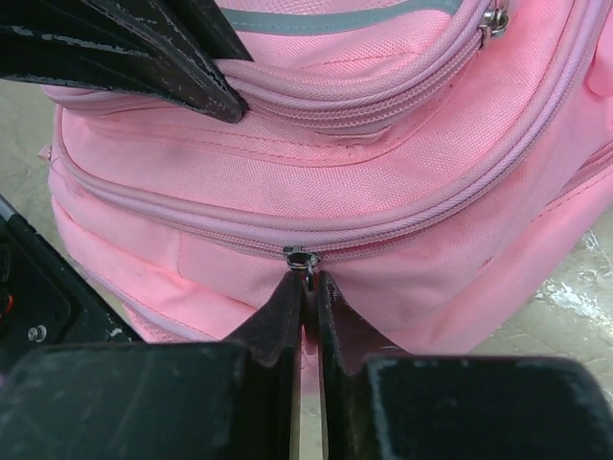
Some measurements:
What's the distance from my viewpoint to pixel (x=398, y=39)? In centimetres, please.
Around 11.4 centimetres.
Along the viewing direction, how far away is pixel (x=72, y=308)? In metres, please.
Approximately 0.298 metres.
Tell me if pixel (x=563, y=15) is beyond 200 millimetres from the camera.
No
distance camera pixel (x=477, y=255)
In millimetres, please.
I'd estimate 137 millimetres.
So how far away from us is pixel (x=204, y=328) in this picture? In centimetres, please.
Pixel (x=204, y=328) sits about 16.9 centimetres away.
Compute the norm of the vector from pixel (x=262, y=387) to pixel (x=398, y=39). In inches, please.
Around 4.3 inches, point to point.
